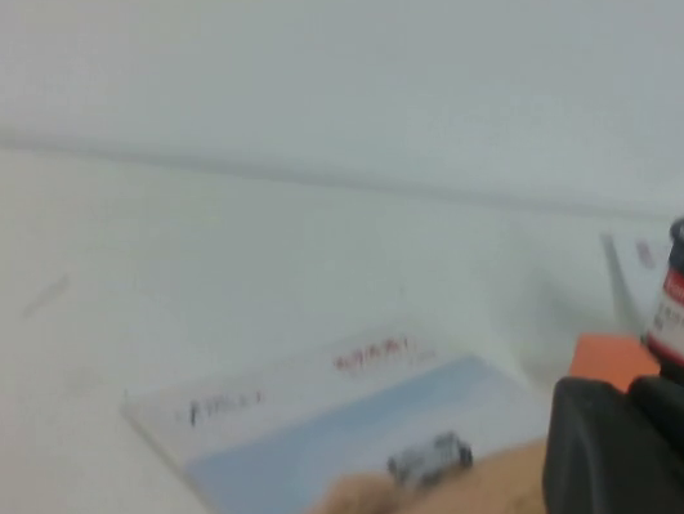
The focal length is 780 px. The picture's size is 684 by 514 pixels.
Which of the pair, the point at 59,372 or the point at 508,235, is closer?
the point at 59,372

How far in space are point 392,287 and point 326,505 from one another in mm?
267

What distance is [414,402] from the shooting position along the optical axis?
1.555 ft

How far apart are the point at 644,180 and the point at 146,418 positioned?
57.7 cm

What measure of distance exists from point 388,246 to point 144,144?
27.6 centimetres

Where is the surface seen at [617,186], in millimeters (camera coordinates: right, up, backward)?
(278, 71, -804)

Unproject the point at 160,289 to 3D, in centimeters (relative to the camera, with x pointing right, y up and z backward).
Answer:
(-13.6, -2.4, -58.0)

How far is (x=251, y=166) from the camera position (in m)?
0.80

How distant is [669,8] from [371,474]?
0.55 m

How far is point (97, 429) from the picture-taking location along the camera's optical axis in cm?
41.9

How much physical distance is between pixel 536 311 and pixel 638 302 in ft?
0.31

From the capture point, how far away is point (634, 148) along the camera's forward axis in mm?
786

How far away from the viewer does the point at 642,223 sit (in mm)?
812

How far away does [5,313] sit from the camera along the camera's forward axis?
0.53 meters

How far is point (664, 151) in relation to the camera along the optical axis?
78.7cm

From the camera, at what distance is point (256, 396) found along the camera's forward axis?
18.25 inches

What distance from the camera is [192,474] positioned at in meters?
0.39

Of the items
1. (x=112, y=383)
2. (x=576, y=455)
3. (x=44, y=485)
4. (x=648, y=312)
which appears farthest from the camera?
(x=648, y=312)

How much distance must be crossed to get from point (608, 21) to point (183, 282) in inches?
17.99

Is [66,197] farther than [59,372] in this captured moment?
Yes

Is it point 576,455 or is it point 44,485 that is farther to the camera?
point 44,485

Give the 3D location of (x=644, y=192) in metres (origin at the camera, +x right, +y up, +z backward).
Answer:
(0.305, 0.065, -0.806)

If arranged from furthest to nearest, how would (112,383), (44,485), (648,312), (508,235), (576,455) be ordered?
(508,235), (648,312), (112,383), (44,485), (576,455)
